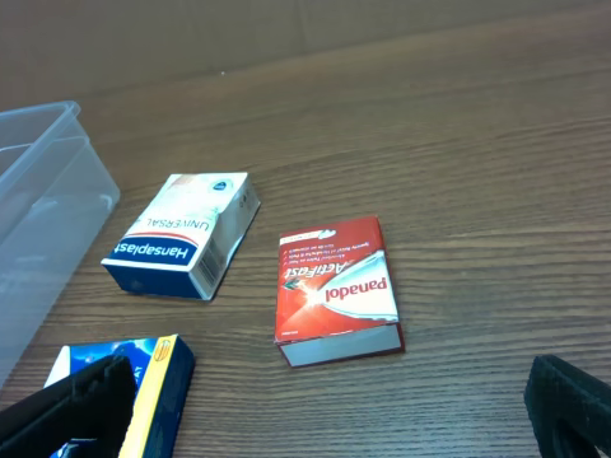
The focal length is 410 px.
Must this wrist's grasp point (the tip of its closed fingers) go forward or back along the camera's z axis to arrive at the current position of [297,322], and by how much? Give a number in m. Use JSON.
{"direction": "forward", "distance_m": 0.141}

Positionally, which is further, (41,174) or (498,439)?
(41,174)

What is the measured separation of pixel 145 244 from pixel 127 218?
117 millimetres

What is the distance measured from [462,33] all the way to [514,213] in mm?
336

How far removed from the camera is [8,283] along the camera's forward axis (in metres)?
0.30

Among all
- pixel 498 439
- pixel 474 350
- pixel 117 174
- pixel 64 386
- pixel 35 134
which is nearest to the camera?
pixel 64 386

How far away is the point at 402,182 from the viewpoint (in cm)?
34.7

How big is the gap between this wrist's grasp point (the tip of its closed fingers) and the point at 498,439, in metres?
0.15

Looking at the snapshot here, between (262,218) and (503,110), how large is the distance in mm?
251

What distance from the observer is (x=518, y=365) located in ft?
0.72

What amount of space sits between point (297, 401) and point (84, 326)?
183 millimetres

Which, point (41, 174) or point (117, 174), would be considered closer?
point (41, 174)

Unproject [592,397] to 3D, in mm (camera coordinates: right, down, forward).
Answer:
(50, 29, 69)

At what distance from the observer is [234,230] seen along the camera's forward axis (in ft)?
1.09

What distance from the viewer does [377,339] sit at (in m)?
0.23

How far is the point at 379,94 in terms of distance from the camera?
45.9 centimetres

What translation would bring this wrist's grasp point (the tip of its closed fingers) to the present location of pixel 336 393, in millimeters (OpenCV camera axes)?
(14, 59, 139)

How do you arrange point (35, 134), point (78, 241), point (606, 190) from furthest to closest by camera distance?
point (35, 134) → point (78, 241) → point (606, 190)

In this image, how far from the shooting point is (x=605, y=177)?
0.30 meters

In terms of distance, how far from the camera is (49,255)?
13.23 inches

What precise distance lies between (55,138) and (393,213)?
28.0 cm

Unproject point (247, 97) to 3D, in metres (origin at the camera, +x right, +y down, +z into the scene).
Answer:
(-0.074, -0.170, 0.535)

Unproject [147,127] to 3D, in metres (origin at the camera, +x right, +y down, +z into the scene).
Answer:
(-0.202, -0.130, 0.537)

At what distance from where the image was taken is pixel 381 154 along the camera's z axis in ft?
1.25

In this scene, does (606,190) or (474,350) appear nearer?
(474,350)

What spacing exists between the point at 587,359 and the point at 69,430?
0.24 metres

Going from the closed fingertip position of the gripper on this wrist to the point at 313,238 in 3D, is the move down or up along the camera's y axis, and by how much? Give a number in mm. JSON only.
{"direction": "up", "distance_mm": 28}
